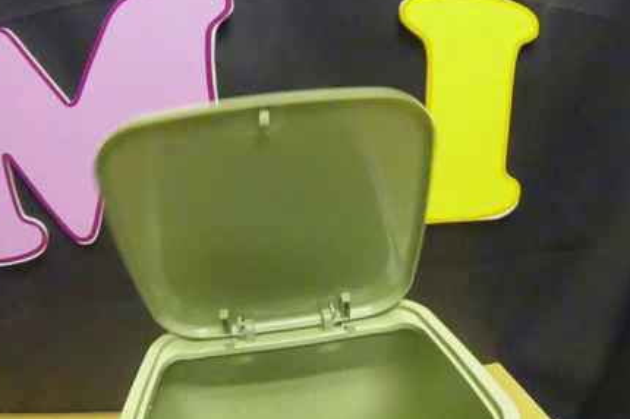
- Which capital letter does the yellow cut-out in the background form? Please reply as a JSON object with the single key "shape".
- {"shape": "I"}
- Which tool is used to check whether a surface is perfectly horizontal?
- A spirit level
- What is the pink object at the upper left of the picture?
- A decorative letter M
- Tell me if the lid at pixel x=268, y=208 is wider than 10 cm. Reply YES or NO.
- YES
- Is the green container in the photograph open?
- Yes, the green container is open.
